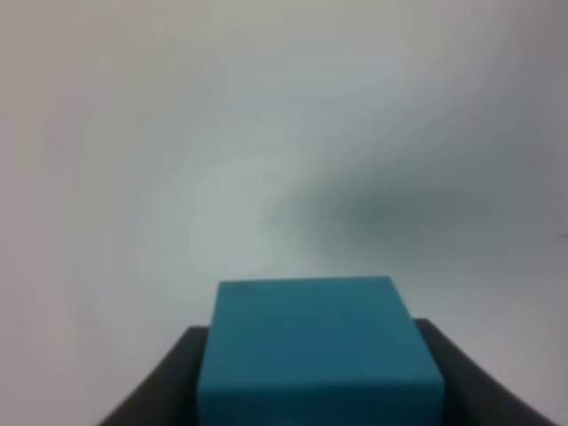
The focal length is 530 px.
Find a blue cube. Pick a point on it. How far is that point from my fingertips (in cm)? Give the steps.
Where the fingertips would meet: pixel (302, 353), depth ≈ 12.0 cm
Blue cube: pixel (304, 352), depth ≈ 9.9 cm
Forward = object depth - fingertip depth = 9.9 - 12.0 = -2.1 cm
Right of the fingertips ≈ 0.0 cm
Down from the fingertips ≈ -0.5 cm
Distance = sqrt(forward^2 + right^2 + down^2) = sqrt((-2.1)^2 + 0.0^2 + (-0.5)^2) = 2.2 cm
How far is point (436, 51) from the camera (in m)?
0.216
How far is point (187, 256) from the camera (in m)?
0.247
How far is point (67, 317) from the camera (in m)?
0.262
